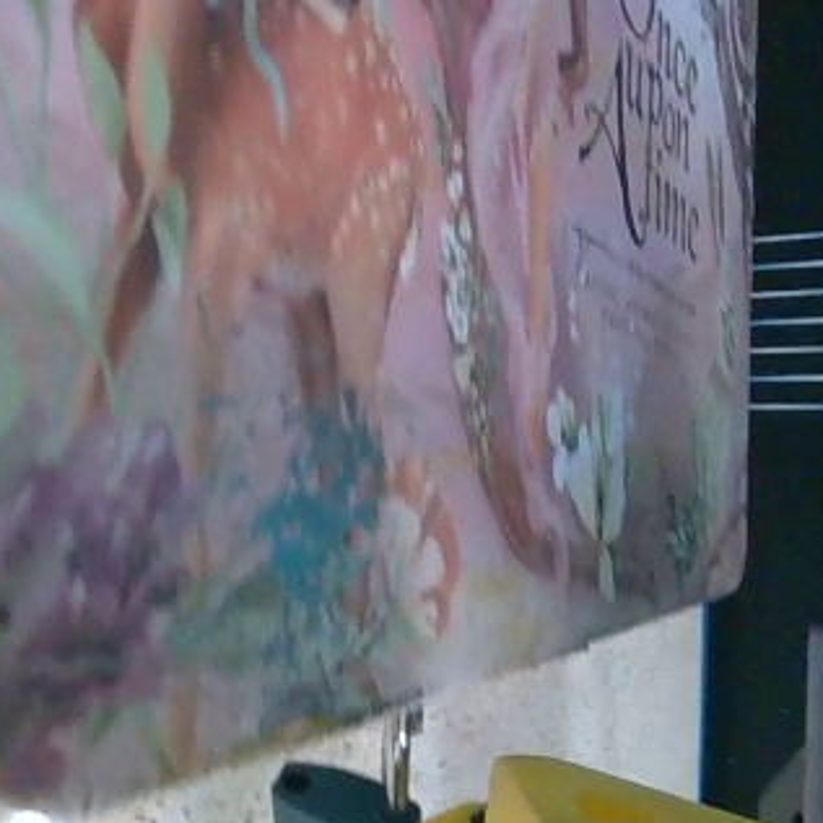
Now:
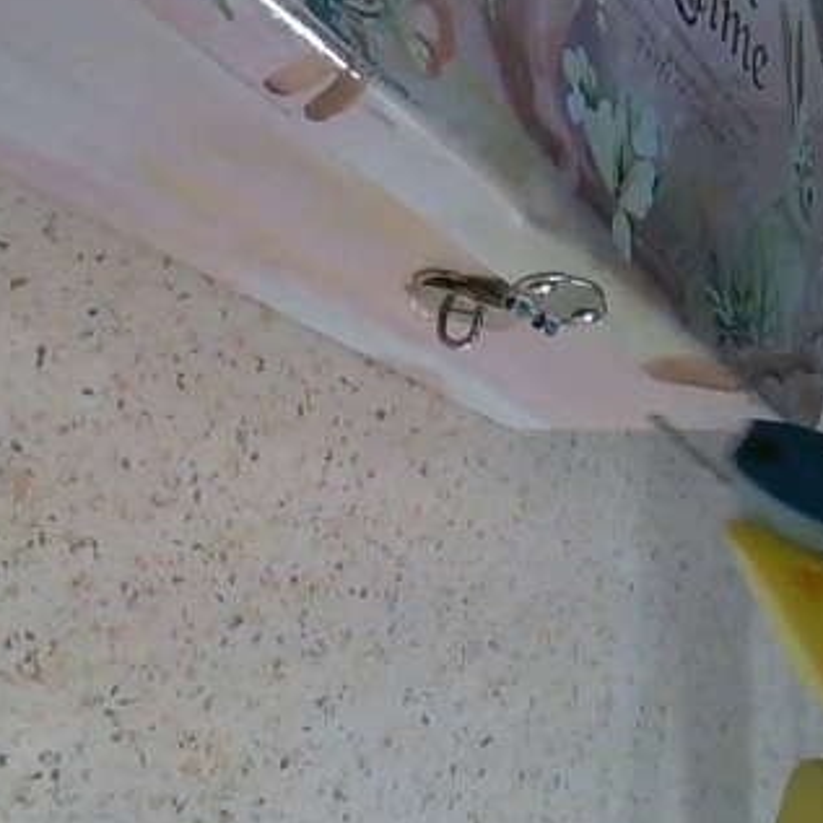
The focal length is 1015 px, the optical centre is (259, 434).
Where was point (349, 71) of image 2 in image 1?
moved
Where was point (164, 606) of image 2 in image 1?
out of view
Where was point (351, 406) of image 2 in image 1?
out of view
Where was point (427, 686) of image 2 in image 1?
out of view
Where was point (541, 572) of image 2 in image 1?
out of view
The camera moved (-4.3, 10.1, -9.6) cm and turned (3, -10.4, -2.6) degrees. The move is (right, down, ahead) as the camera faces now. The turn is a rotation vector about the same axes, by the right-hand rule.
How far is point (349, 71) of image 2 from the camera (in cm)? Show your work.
In image 1: it moved, so can't triangulate
Depth ~ 12.5 cm
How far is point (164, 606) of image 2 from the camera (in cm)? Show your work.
In image 1: out of view, so can't triangulate
Depth ~ 21.5 cm
